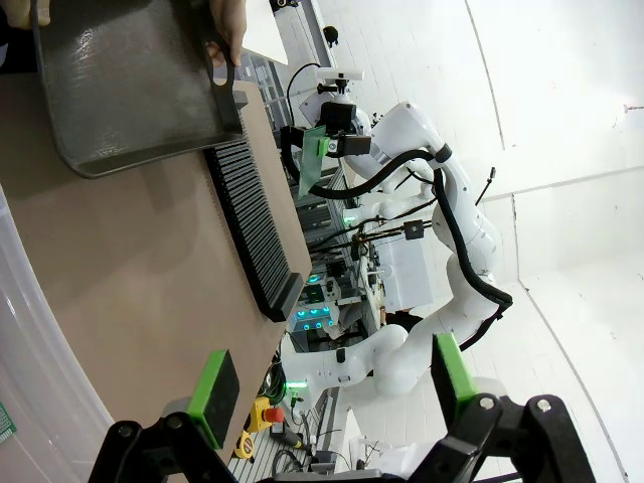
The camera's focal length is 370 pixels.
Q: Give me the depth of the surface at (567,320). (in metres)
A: 3.516
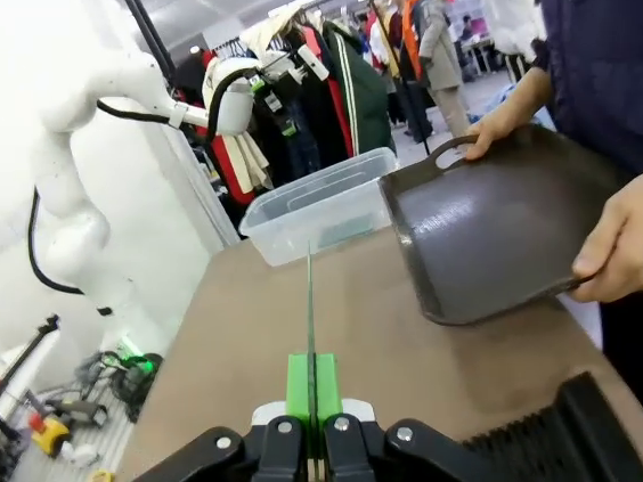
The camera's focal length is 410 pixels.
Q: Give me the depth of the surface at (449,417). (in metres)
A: 0.351
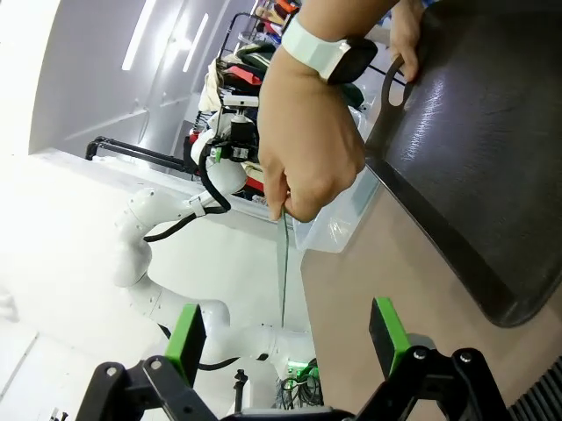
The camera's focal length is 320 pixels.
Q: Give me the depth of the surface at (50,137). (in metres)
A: 1.859
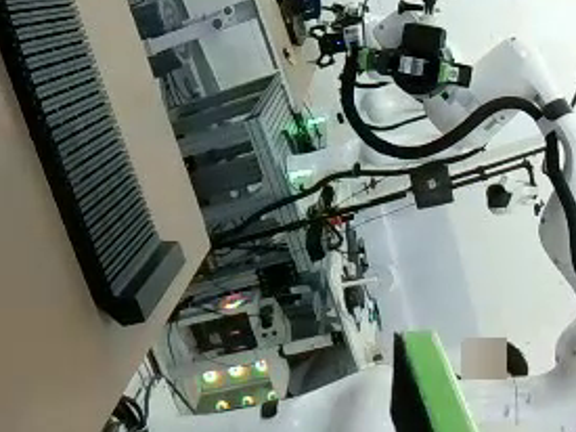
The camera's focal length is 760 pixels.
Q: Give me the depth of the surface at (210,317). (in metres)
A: 2.884
